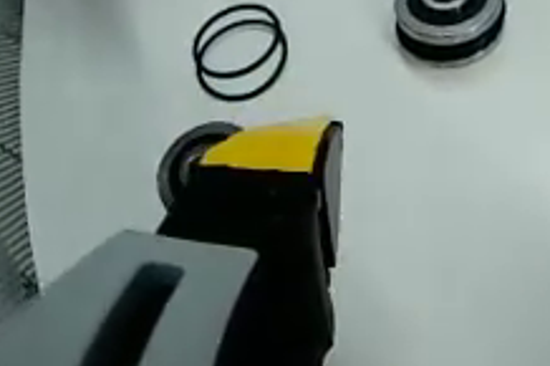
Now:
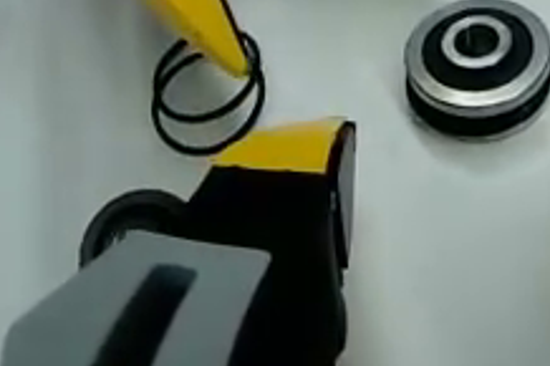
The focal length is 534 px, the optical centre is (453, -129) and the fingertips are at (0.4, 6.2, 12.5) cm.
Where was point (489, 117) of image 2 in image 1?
[458, 44]
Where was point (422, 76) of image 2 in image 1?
[407, 18]
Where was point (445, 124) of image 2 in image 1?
[425, 52]
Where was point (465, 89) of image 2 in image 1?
[439, 24]
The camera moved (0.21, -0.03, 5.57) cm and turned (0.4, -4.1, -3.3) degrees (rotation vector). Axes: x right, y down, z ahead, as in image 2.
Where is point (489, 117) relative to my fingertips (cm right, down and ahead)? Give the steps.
In image 1: (458, 44)
Lens distortion: too large to triangulate
Depth ≈ 12.8 cm
Right of the camera ≈ 1.0 cm
Down from the camera ≈ 6.4 cm
From the fingertips = (right, down, depth) - fingertips = (1.0, 6.4, 12.8) - (0.4, 6.2, 12.5) = (0.6, 0.2, 0.3) cm
Between the fingers? yes
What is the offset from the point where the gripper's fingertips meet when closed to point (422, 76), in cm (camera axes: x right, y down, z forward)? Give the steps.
In image 1: (407, 18)
Lens distortion: too large to triangulate
Depth ≈ 13.7 cm
Right of the camera ≈ -0.8 cm
Down from the camera ≈ 5.6 cm
From the fingertips = (right, down, depth) - fingertips = (-0.8, 5.6, 13.7) - (0.4, 6.2, 12.5) = (-1.2, -0.6, 1.2) cm
Between the fingers? maybe
